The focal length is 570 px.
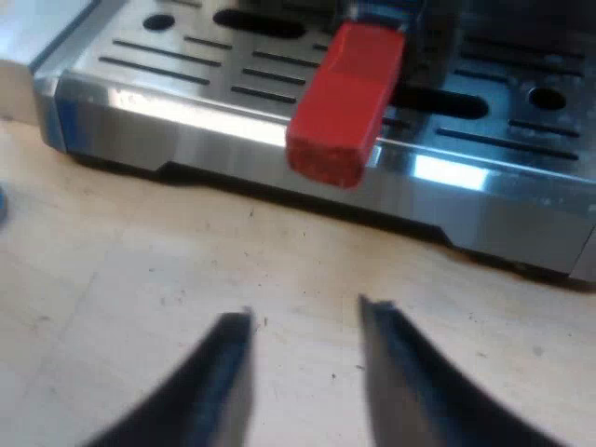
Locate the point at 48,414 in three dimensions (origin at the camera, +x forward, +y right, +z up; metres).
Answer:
(0.257, -0.115, -0.081)

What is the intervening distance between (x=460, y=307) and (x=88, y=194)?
0.219 meters

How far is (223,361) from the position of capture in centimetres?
10.5

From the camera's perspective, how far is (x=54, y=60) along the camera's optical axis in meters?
0.322

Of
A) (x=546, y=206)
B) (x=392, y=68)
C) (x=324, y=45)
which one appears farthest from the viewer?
(x=324, y=45)

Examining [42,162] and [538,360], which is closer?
[538,360]

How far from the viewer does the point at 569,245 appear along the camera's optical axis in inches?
10.38

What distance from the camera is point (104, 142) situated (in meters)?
0.317

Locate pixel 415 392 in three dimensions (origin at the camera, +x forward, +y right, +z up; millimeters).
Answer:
(91, 17, -25)

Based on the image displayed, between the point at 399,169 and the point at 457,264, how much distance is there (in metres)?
0.065

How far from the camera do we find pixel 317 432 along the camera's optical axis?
0.250m

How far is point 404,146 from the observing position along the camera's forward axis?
275mm

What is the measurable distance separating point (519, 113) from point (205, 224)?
0.175 metres

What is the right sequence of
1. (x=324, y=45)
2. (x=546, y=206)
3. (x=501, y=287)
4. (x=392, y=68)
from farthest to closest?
(x=324, y=45) > (x=501, y=287) > (x=546, y=206) > (x=392, y=68)

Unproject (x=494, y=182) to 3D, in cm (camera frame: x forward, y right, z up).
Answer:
(26.4, 8.7, 2.3)

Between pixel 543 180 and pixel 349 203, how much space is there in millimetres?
92

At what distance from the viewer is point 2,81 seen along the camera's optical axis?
342 mm

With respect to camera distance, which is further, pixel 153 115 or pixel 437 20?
pixel 437 20

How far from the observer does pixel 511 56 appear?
31.3 centimetres

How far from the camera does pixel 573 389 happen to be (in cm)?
25.9

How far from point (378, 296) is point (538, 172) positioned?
0.096 metres

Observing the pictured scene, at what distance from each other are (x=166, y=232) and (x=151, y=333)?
0.062 metres

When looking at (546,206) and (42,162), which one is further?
(42,162)
